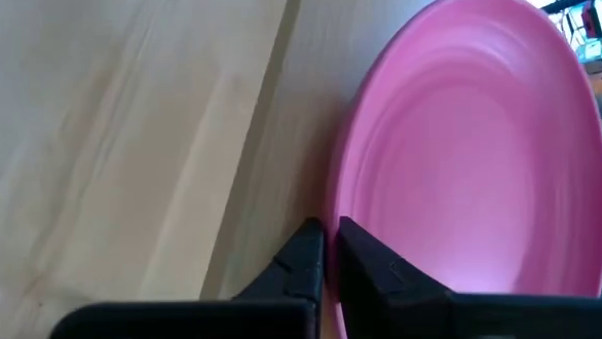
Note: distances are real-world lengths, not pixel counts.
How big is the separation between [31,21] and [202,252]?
0.577 feet

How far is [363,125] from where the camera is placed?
0.403ft

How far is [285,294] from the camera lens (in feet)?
0.199

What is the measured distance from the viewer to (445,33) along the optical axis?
143 mm

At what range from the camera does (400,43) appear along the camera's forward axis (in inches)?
4.84

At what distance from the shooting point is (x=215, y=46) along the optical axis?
0.852 ft

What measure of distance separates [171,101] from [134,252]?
0.106 meters

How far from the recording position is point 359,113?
115 mm

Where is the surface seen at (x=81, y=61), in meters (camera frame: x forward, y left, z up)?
(0.203, 0.135, 0.067)

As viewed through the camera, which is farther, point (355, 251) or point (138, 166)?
point (138, 166)

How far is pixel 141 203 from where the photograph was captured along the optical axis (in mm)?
218

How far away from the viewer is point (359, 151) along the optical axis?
0.405 ft

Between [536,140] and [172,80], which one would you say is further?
[172,80]

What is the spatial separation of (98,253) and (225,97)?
14.1cm

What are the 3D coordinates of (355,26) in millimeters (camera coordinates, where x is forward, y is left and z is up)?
(139, -23, 59)

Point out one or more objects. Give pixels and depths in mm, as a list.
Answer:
- shelf board [116, 123]: 212 mm

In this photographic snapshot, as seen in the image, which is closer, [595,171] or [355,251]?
[355,251]

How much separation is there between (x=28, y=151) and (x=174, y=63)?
0.106 metres
